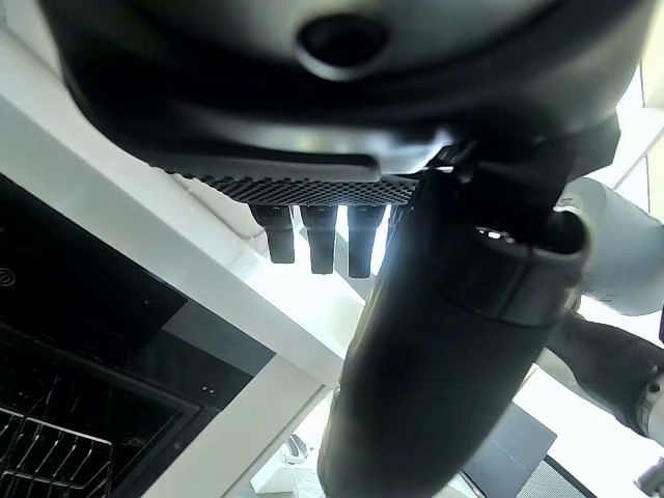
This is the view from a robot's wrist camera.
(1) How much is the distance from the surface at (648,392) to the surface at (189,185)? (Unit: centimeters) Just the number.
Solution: 42
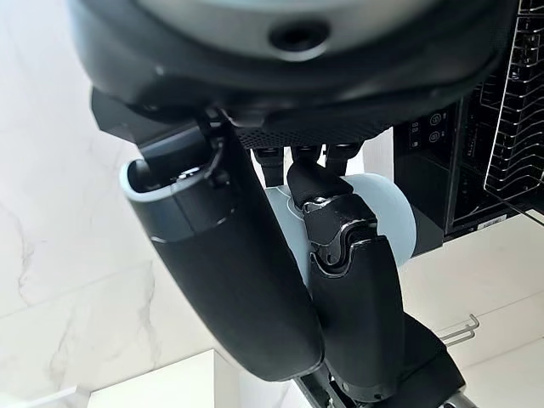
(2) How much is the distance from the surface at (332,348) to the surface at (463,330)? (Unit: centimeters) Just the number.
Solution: 83
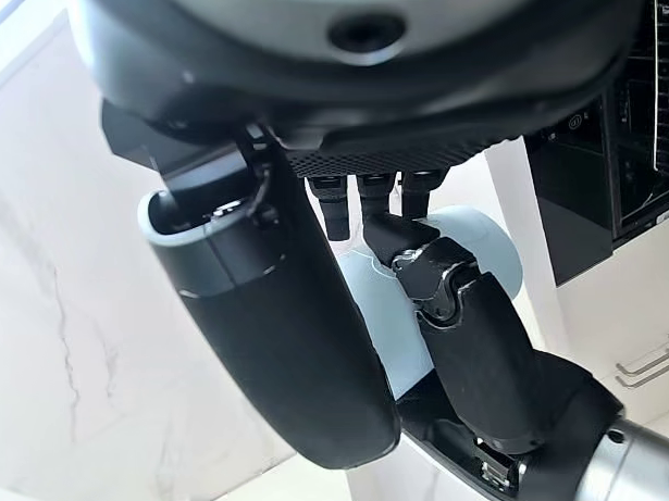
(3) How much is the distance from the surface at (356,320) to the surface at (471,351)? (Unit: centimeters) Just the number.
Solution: 8
